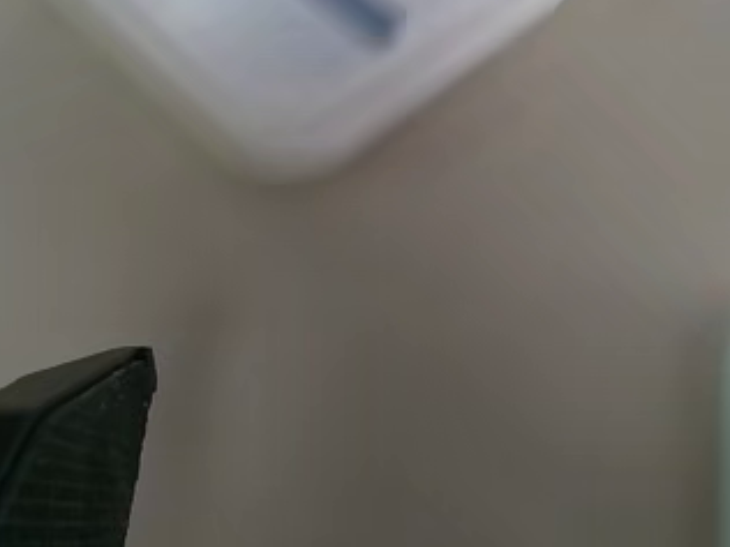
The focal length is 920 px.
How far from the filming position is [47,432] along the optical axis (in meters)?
0.07

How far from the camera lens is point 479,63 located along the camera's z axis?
0.594 feet

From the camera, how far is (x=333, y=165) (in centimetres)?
17.3

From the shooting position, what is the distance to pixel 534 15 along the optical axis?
0.18m

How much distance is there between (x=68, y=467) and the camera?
0.08m

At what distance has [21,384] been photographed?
0.08 m

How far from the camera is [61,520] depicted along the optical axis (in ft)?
0.24

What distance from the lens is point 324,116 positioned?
17.7 centimetres
